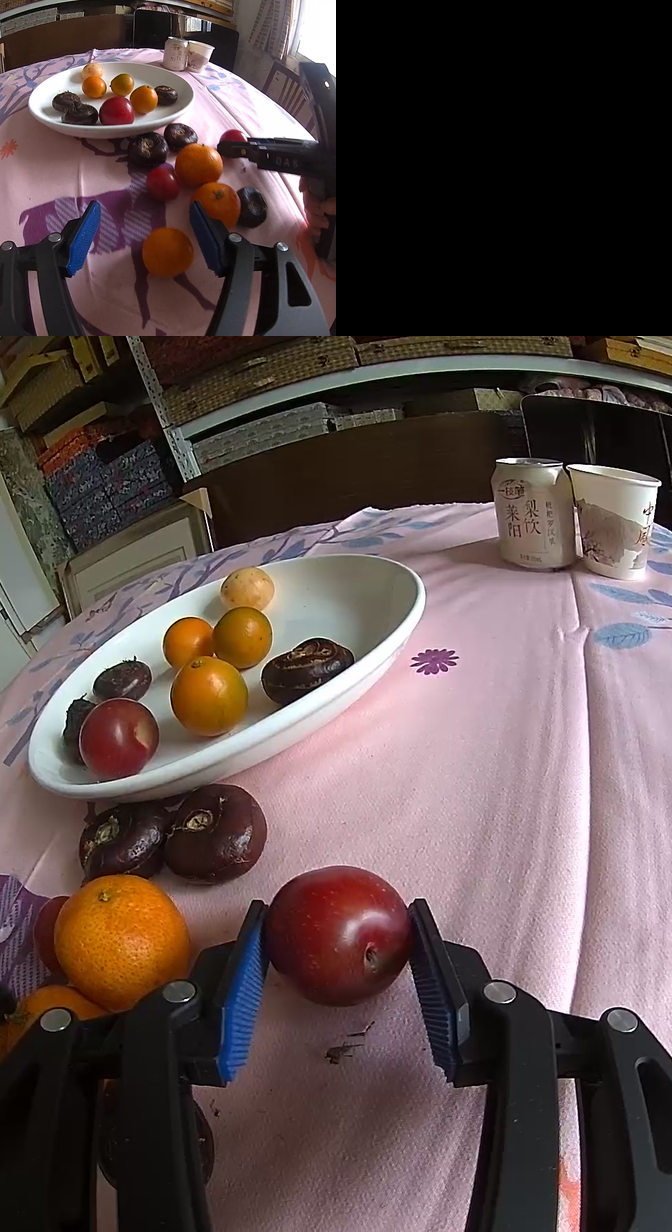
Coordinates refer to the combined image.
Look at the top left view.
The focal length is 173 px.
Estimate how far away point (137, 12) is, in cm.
78.1
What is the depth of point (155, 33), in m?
0.911
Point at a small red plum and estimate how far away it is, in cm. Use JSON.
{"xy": [162, 183], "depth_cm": 14.5}
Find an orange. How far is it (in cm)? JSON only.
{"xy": [167, 252], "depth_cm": 9.7}
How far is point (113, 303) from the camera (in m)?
0.092
